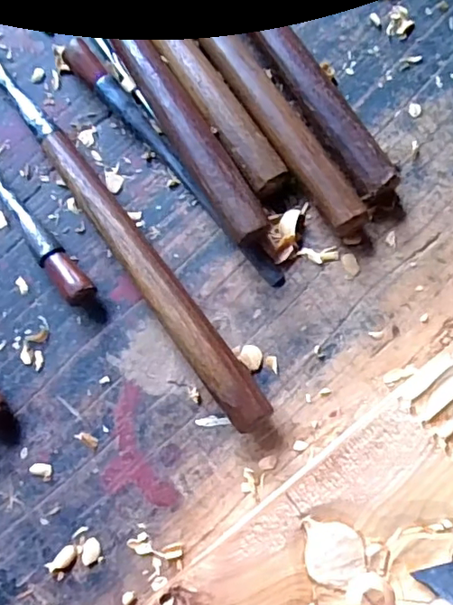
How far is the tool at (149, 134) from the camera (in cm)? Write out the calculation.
Edge pixels: (66, 43), (278, 288)
Physical span across the view: about 15.1 cm
Apparent span = sqrt((278 - 66)^2 + (288 - 43)^2) = 324 px
Focal length: about 560 px
Distance from the camera = focal length * physical span / apparent span = 560 * 15.1 / 324 = 26.1 cm
